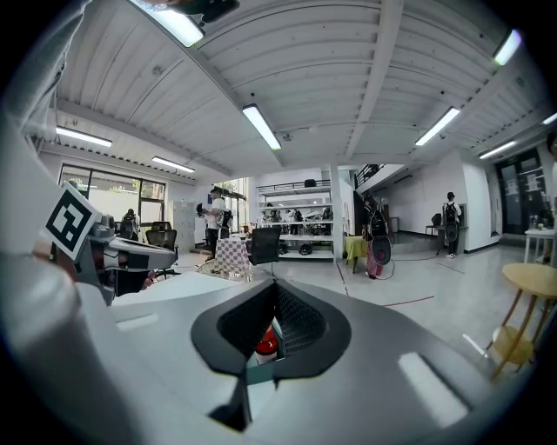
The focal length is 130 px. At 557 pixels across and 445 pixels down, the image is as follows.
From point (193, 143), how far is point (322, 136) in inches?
122.02

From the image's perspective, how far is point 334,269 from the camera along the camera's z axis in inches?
103.76

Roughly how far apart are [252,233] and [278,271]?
1.238m

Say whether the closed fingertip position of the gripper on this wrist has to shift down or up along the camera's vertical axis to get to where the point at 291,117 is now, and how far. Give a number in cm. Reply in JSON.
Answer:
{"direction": "up", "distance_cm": 194.0}

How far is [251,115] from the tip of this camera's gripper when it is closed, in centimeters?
215.6

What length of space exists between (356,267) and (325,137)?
3078 millimetres

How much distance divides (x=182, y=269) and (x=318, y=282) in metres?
3.078

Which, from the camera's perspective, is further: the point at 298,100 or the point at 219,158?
the point at 219,158

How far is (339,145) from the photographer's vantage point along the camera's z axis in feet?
9.967

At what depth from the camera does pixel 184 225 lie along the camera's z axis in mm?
4649

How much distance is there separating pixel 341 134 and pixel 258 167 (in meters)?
2.853

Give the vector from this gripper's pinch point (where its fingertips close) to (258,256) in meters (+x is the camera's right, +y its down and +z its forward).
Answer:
(-0.283, 0.585, 2.005)

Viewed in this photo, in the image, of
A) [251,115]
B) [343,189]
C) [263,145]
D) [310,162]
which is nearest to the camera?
[251,115]

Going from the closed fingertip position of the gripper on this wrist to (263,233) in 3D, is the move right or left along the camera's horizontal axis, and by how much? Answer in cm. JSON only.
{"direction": "left", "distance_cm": 19.5}

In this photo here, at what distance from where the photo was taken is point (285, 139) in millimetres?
2254

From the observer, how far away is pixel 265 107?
1.859 metres

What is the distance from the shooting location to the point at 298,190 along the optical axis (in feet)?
11.618

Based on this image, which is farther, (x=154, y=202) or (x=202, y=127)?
(x=154, y=202)

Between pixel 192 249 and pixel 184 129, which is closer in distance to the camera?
pixel 184 129

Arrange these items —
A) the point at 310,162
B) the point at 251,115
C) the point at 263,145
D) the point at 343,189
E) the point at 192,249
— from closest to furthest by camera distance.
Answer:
the point at 251,115
the point at 263,145
the point at 310,162
the point at 192,249
the point at 343,189

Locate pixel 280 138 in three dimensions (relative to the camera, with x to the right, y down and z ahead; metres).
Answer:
(0.115, -1.856, 2.829)

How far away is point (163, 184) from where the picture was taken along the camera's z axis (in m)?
4.441

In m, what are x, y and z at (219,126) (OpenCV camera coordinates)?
(-1.123, -1.840, 2.238)

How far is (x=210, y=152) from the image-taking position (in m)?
3.177

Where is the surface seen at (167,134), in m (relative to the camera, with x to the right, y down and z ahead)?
(-2.361, -1.831, 2.120)

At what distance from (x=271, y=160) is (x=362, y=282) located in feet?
12.989

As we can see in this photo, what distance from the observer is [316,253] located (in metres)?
3.514
